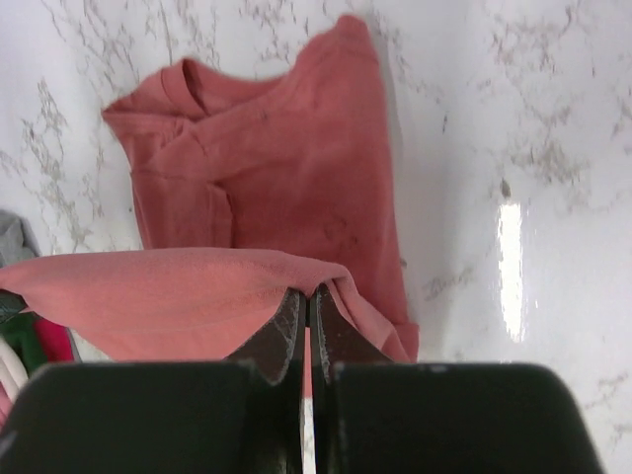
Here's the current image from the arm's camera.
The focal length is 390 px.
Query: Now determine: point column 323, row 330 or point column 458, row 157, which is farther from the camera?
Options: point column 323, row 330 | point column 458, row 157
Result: point column 458, row 157
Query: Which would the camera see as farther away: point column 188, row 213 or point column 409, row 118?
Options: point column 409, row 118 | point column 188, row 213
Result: point column 188, row 213
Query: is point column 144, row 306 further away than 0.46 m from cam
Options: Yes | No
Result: No
